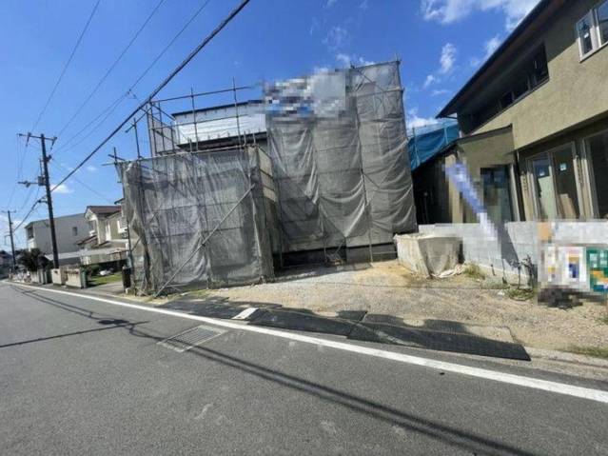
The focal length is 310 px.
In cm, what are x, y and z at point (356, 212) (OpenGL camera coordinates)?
(193, 57, -1140)

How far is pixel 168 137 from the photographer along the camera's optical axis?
1297cm

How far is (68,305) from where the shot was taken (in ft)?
34.9

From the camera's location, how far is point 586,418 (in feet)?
7.52

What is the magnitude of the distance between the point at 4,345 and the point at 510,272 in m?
9.95

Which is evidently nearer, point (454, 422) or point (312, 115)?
point (454, 422)

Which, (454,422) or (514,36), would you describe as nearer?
(454,422)

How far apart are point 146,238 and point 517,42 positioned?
11.5 meters

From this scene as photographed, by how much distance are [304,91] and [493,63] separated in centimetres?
622

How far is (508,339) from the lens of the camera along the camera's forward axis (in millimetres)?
3871

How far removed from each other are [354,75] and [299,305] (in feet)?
28.9

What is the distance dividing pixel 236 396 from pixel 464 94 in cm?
1121

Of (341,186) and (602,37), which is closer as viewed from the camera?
(602,37)

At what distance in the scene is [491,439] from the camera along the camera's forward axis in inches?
85.3

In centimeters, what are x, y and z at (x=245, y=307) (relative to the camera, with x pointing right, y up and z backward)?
(-130, -176, -678)

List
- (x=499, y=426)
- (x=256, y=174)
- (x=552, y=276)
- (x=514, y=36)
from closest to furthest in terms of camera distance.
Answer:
(x=499, y=426)
(x=552, y=276)
(x=514, y=36)
(x=256, y=174)

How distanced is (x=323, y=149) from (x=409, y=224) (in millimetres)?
4189

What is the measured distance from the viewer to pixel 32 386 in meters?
3.80

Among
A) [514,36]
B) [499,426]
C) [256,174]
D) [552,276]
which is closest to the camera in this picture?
[499,426]

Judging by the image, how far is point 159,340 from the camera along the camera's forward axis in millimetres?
5190

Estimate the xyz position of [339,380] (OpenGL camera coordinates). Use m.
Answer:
(0.36, -1.58, -3.18)

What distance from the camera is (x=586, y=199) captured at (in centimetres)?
632

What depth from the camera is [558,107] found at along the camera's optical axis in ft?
21.4
